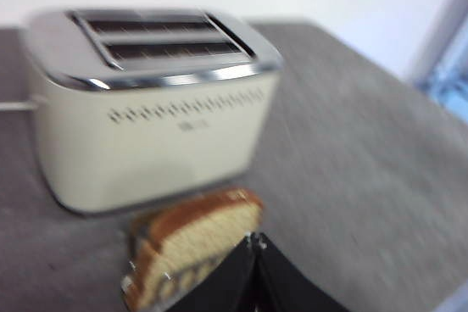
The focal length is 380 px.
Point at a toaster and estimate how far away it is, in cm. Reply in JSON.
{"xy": [152, 99], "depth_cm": 34.4}
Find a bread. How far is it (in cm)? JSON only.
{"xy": [204, 226], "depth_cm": 29.9}
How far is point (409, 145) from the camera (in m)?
0.721
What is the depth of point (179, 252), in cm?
31.0
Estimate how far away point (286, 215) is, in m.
0.505
